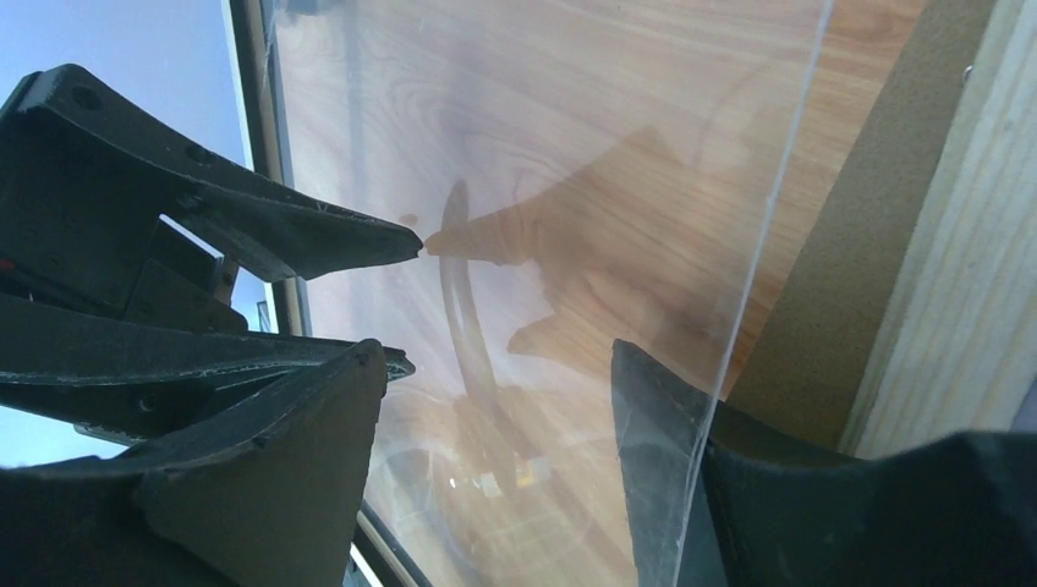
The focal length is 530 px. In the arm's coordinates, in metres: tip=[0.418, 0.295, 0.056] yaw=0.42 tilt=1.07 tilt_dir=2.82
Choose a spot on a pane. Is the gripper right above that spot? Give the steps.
Pane: pixel (559, 131)
Where the gripper would land: (592, 327)
Offset right in the picture ~ -0.015 m
Offset up in the picture ~ 0.062 m
Picture right, in the arm's axes = (cos(yaw), sin(yaw)) = (cos(0.42), sin(0.42)) = (0.913, 0.408)
Picture up, in the arm's axes = (-sin(yaw), cos(yaw)) = (-0.408, 0.913)
Move = offset right * picture right + offset up * picture up = -0.015 * (0.913, 0.408) + 0.062 * (-0.408, 0.913) = (-0.039, 0.050) m
New position = tip + move = (0.418, 0.295) + (-0.039, 0.050) = (0.379, 0.345) m
Distance to move = sqrt((-0.039)**2 + 0.050**2) = 0.063 m
Lined up (within 0.02 m)? 0.063 >= 0.02, so no
